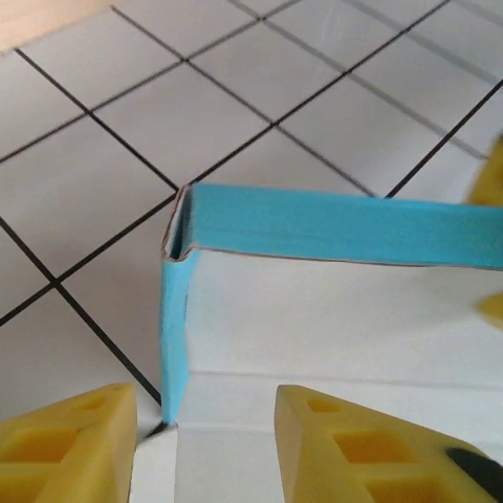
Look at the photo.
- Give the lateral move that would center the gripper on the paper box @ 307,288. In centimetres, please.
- Roughly 3.3 centimetres to the right for the paper box @ 307,288.
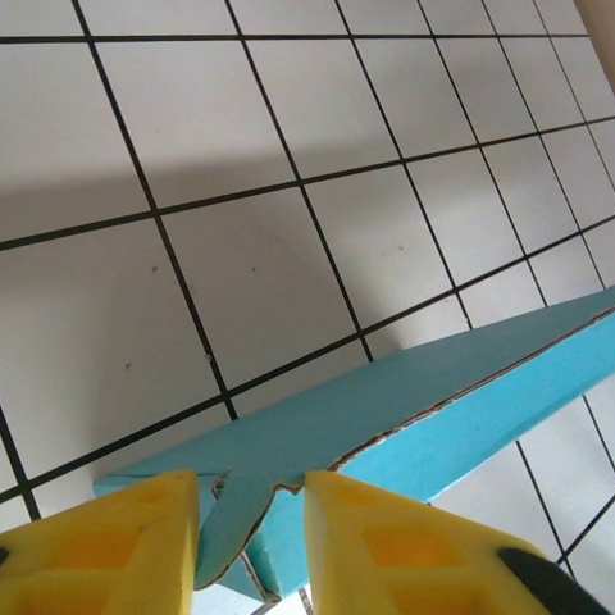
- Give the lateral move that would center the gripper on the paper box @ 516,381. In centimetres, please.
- Roughly 8.5 centimetres to the right for the paper box @ 516,381.
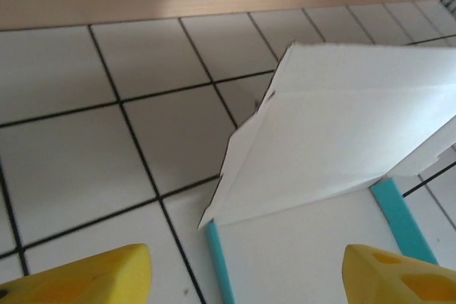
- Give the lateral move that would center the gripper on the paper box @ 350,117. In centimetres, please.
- Roughly 6.4 centimetres to the right for the paper box @ 350,117.
